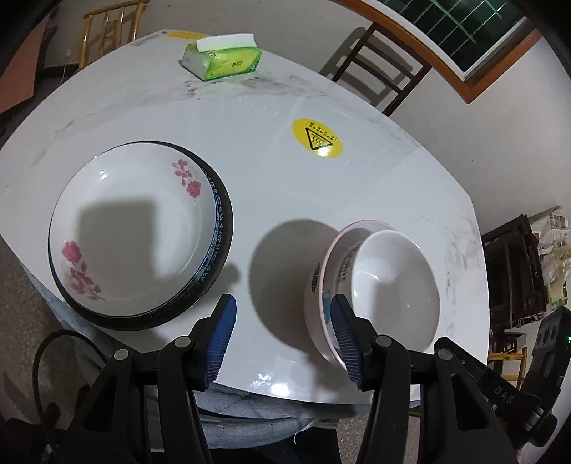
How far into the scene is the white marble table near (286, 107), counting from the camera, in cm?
35.1 centimetres.
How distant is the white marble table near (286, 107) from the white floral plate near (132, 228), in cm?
32.9 centimetres.
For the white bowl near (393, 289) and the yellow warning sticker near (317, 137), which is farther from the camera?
The yellow warning sticker.
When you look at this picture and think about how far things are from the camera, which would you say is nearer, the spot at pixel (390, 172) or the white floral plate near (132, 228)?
The white floral plate near (132, 228).
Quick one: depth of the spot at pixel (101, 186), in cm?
17.0 centimetres.
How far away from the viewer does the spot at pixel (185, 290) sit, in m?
0.155 metres.
